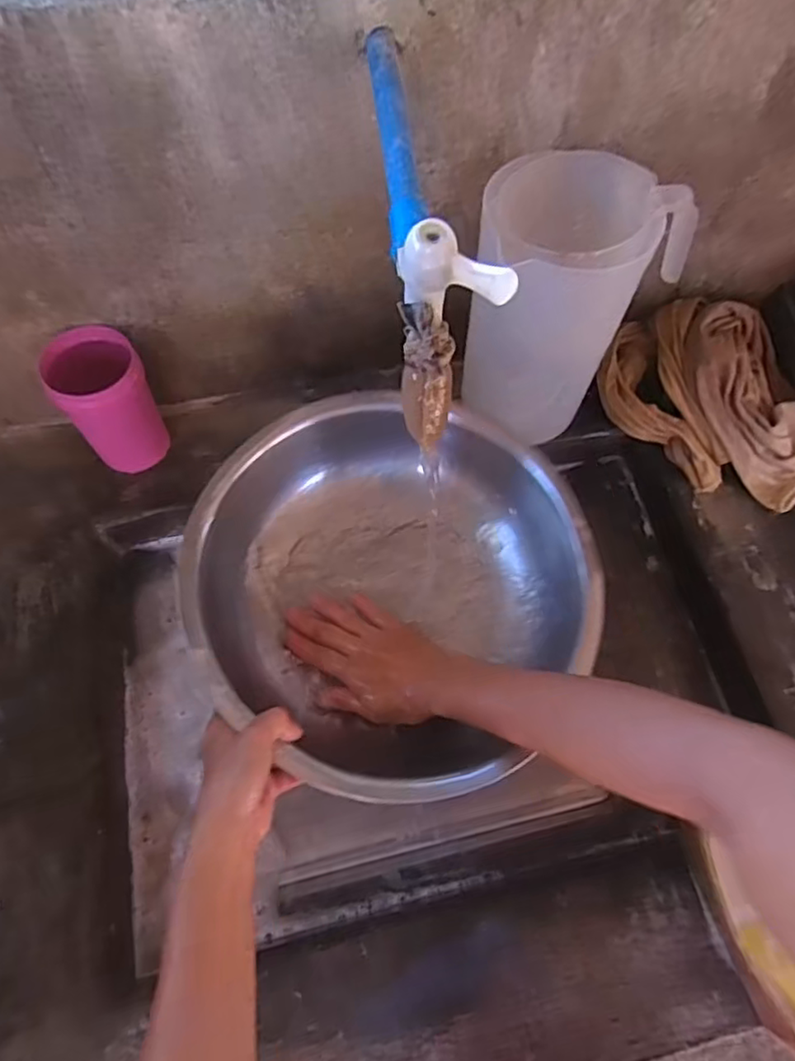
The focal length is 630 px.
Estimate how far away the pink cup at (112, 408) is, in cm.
63.7
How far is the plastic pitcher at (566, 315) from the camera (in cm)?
62.3
